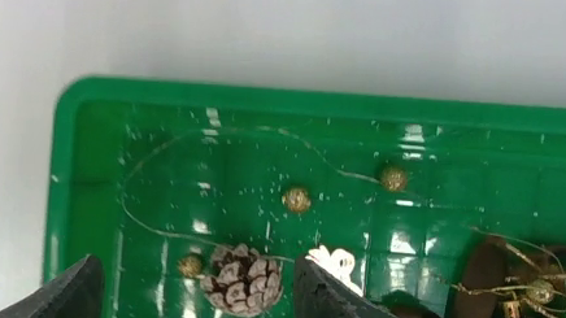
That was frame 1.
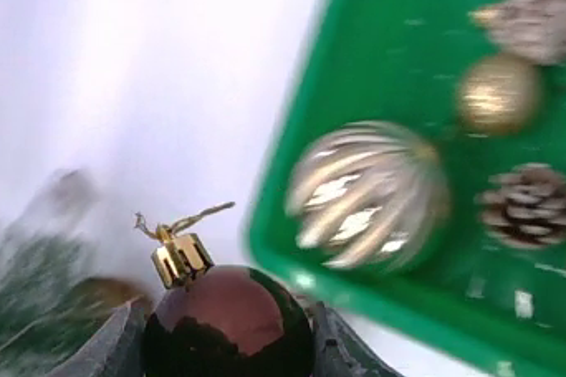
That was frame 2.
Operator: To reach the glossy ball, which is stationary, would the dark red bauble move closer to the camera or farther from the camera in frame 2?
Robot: farther
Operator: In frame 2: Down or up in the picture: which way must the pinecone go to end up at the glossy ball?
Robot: up
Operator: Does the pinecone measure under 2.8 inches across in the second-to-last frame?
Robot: yep
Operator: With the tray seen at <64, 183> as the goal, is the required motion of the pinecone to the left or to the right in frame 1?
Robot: left
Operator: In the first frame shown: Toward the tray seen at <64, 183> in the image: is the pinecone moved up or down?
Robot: up
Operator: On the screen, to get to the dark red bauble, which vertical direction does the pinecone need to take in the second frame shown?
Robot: down
